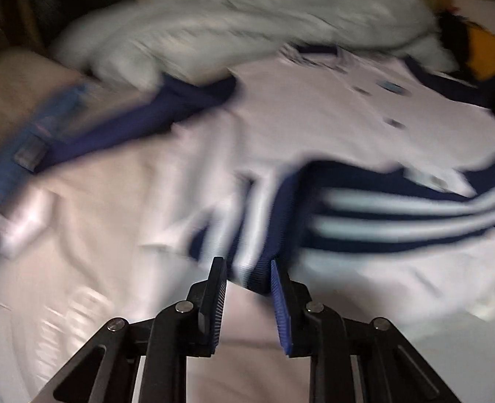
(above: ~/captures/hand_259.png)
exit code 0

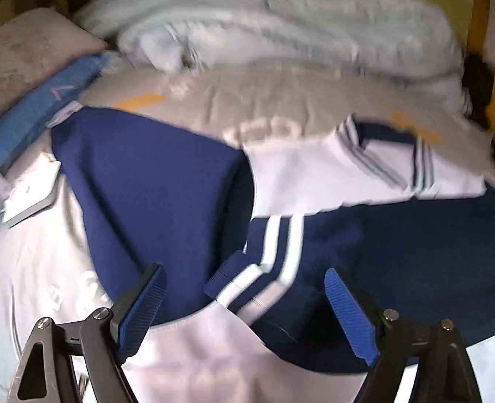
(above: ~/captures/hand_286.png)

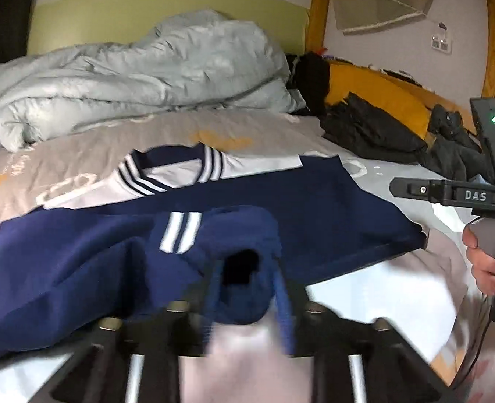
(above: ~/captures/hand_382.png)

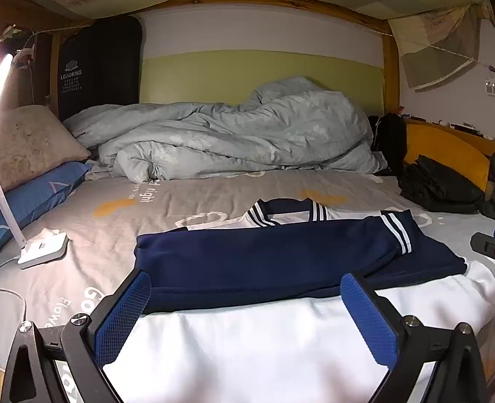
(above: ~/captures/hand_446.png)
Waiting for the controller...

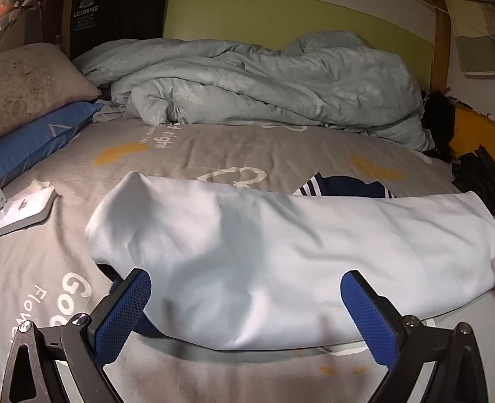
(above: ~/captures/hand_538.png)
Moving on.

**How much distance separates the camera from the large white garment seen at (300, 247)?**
8.7 inches

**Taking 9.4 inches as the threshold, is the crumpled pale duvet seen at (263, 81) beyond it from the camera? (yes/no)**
yes

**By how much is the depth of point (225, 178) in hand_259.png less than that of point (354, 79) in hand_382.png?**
21.6 inches

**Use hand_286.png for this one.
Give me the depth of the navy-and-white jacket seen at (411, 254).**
7.5 inches

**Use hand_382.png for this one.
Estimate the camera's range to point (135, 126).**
20.5 inches

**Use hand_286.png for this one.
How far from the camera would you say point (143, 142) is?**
11.8 inches

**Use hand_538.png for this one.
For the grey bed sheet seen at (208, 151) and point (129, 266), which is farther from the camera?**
the grey bed sheet seen at (208, 151)

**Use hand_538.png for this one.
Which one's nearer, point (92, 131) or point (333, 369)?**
point (333, 369)

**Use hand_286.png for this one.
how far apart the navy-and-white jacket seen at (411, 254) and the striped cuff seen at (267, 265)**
6.3 inches

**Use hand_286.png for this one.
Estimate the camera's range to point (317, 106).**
15.6 inches

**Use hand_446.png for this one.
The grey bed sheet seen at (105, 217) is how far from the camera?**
20.0 inches

